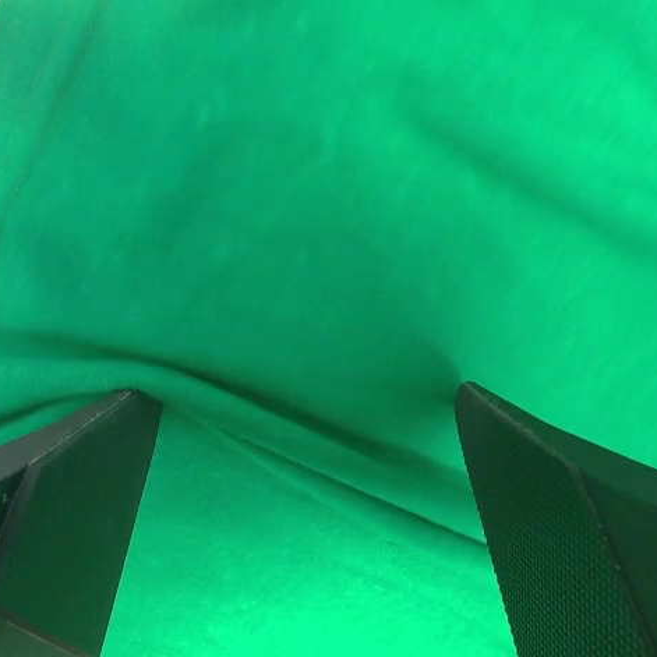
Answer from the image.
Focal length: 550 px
side shift to align with the green cloth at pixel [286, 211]: 0.4 cm left
approach-axis distance from the gripper tips to the green cloth: 2.5 cm
